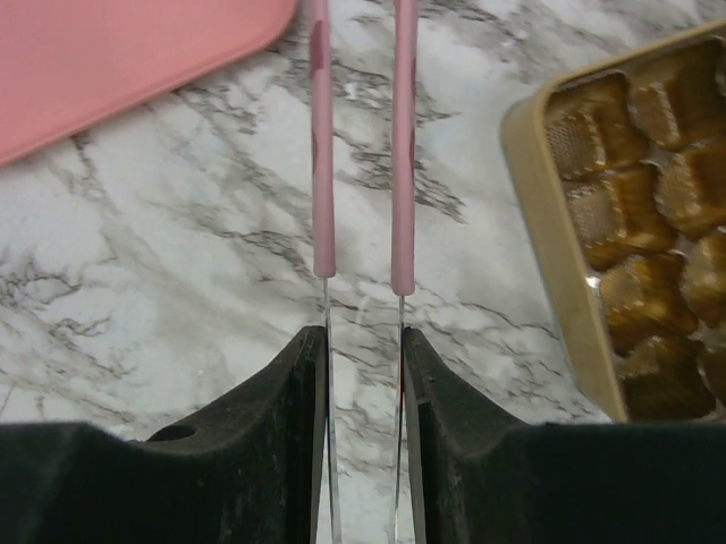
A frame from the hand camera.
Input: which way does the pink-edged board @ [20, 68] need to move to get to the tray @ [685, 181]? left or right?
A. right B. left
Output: A
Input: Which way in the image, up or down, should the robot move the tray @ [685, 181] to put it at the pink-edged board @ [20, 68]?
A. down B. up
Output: B
